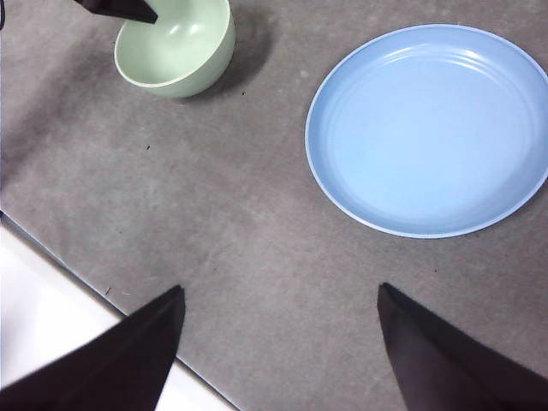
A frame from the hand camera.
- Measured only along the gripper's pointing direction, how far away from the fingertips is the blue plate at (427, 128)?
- 24.2 centimetres forward.
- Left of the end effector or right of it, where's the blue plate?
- Right, as far as I can tell.
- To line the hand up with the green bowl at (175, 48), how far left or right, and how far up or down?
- Shift it 12.1 centimetres left and 7.8 centimetres up.
